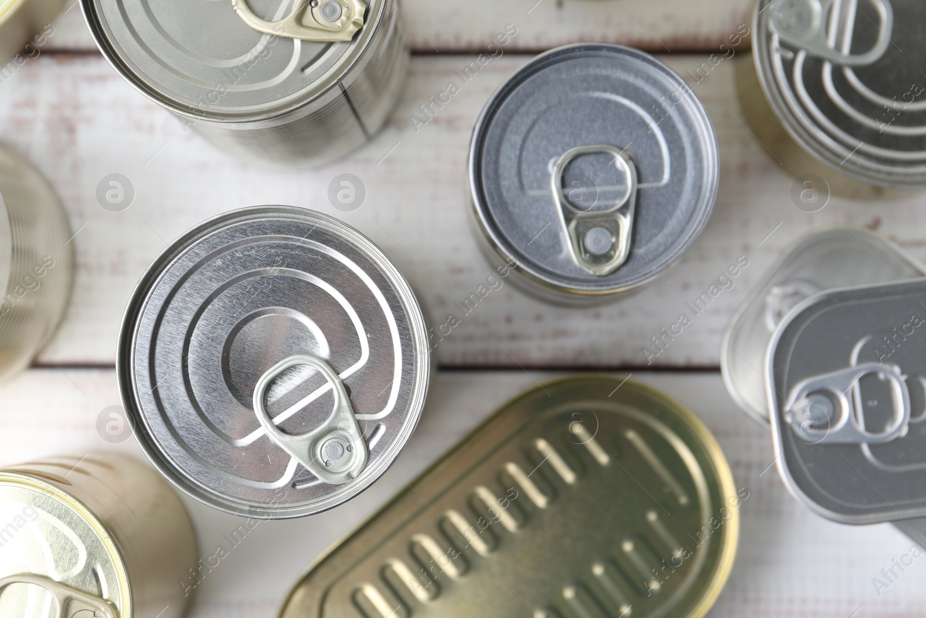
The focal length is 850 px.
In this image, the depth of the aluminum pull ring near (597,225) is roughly 0.219m.
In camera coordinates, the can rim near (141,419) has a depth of 0.208m.
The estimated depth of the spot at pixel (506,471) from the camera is 0.250m.
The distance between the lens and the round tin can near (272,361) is 0.208m.
